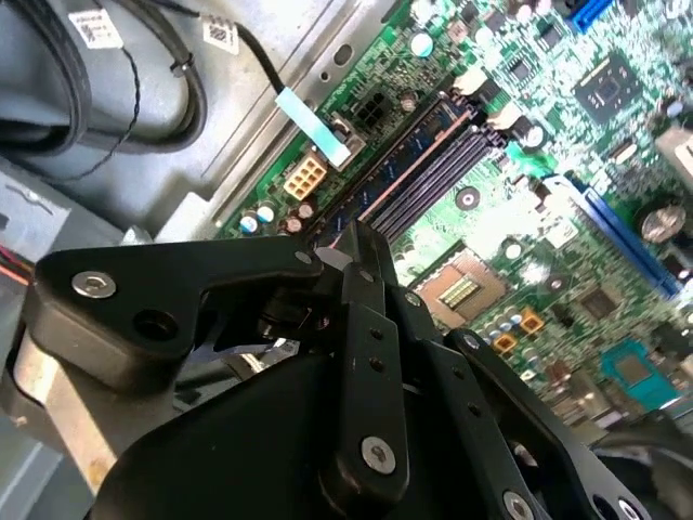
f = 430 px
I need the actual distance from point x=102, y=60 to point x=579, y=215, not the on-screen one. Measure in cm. 23.1
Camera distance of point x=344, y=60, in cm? 18.1
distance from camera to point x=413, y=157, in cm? 15.9
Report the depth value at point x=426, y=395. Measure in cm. 8.9
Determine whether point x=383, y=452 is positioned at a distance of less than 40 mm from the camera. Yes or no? no
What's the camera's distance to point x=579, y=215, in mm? 210
